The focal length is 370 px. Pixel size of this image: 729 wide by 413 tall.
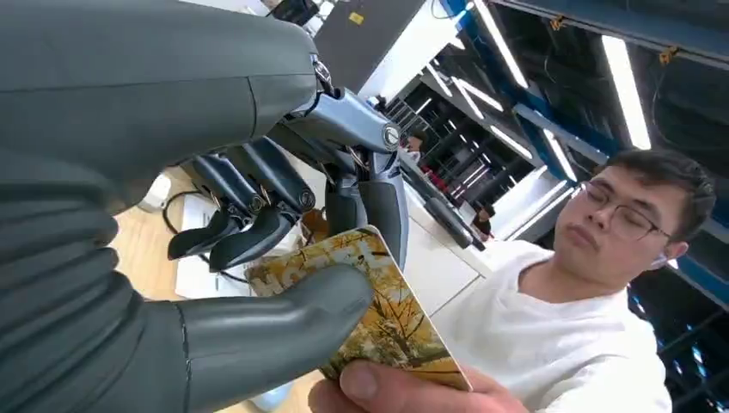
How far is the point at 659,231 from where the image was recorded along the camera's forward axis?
486 millimetres

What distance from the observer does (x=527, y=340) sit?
1.758ft

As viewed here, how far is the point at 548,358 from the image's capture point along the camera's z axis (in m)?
0.51

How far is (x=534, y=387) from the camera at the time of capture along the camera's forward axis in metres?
0.50

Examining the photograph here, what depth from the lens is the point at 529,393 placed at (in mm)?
497

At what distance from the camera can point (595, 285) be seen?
0.54m

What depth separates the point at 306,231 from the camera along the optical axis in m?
0.59

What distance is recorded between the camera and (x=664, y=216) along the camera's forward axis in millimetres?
481

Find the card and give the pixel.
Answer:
(379,313)
